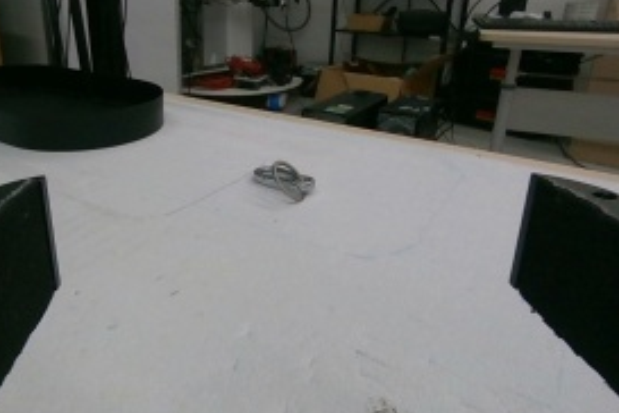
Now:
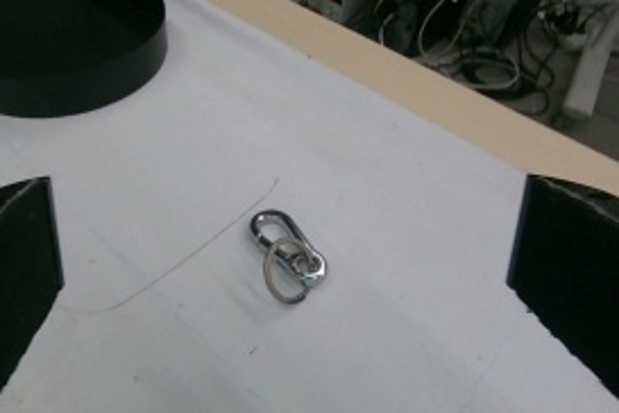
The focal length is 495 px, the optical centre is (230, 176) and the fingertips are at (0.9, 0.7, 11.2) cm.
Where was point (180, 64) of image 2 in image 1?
[176, 125]
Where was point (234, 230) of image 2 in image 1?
[243, 181]
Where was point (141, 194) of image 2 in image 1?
[169, 173]
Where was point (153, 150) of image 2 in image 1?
[170, 157]
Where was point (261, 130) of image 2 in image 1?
[247, 144]
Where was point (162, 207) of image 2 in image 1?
[187, 176]
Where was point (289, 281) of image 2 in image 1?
[288, 195]
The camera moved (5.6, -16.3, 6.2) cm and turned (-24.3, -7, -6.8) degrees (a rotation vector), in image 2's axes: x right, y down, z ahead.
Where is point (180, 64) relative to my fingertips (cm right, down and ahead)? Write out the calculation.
Match in image 1: (176, 125)
Lens distortion: small
Without the rotation = (176, 125) rotated by (24.3, 7, 6.8) degrees = (255, -114)
Shift in y = -114 - 64 = -178 px
Pixels from centre = -114 - 176 = -290 px
Depth = (focal length * move down - pixels from centre * move ahead) / shift = (495 * (-16.3) - (-290) * 6.2) / (-178) = (-8068.5 - (-1798)) / (-178) = -6270.5 / (-178) = 35.2 cm
Right of the camera = (x - centre x) * depth / focal length = (180 - 230) * 35.2 / 495 = -3.6 cm
Down from the camera = (y - centre y) * depth / focal length = (64 - 176) * 35.2 / 495 = -8.0 cm
From the fingertips = (right, down, depth) - fingertips = (-3.6, -8.0, 35.2) - (0.9, 0.7, 11.2) = (-4.5, -8.7, 24.0) cm
Between the fingers? no
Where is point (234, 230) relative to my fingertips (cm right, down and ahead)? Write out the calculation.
Match in image 1: (243, 181)
Lens distortion: small
Without the rotation = (243, 181) rotated by (24.3, 7, 6.8) degrees = (322, -37)
Shift in y = -37 - 230 = -267 px
Pixels from centre = -37 - 176 = -213 px
Depth = (focal length * move down - pixels from centre * move ahead) / shift = (495 * (-16.3) - (-213) * 6.2) / (-267) = (-8068.5 - (-1320.6)) / (-267) = -6747.9 / (-267) = 25.3 cm
Right of the camera = (x - centre x) * depth / focal length = (234 - 230) * 25.3 / 495 = 0.2 cm
Down from the camera = (y - centre y) * depth / focal length = (230 - 176) * 25.3 / 495 = 2.8 cm
From the fingertips = (right, down, depth) - fingertips = (0.2, 2.8, 25.3) - (0.9, 0.7, 11.2) = (-0.7, 2.1, 14.1) cm
Between the fingers? no
